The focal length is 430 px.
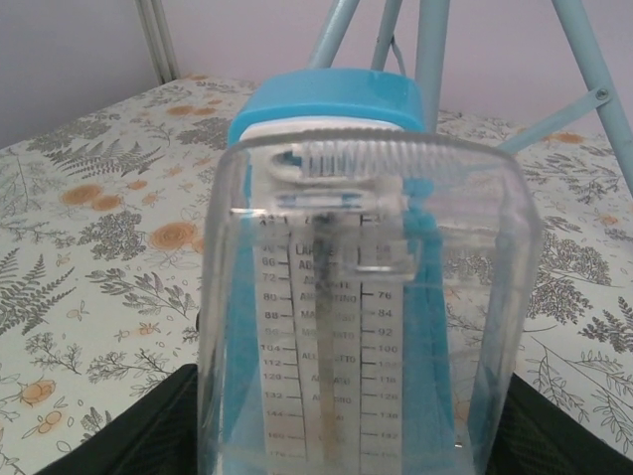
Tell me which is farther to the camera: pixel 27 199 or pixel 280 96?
pixel 27 199

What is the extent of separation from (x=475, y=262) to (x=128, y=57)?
821mm

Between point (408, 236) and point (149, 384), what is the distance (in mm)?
247

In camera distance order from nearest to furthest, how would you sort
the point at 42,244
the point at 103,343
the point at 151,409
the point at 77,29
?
the point at 151,409
the point at 103,343
the point at 42,244
the point at 77,29

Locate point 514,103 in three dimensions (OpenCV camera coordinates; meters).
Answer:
(0.256, -0.173, 0.538)

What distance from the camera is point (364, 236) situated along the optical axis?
0.231ft

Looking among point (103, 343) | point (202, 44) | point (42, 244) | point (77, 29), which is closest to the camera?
point (103, 343)

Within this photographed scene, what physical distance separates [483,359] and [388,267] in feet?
0.083

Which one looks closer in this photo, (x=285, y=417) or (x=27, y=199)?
(x=285, y=417)

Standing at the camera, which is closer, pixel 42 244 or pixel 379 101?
pixel 379 101

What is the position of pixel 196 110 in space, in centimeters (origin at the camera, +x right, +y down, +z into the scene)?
(-17.7, -18.8, 64.2)

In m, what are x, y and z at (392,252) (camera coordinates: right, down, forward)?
(0.013, 0.003, 0.071)

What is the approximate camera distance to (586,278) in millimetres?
312

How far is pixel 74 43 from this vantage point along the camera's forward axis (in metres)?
0.662

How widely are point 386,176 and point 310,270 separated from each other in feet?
0.066

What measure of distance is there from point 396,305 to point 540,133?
25.8 centimetres

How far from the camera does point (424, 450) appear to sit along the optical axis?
0.257ft

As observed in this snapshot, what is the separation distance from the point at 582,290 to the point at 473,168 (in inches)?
11.47

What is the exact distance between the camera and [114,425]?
0.225ft

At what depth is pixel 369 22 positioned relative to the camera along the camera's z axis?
0.580 meters

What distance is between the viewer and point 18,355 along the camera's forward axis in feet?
0.963

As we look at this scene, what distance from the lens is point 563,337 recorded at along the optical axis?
27.1 centimetres

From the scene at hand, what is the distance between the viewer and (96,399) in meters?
0.262
